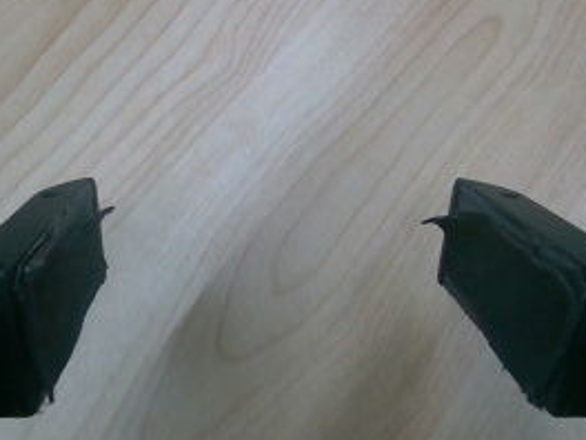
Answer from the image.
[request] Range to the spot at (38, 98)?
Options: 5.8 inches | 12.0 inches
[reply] 5.8 inches
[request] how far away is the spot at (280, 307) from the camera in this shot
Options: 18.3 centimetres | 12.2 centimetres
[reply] 12.2 centimetres
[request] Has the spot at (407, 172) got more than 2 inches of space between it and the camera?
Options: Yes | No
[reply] Yes
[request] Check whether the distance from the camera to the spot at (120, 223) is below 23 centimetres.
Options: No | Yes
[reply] Yes
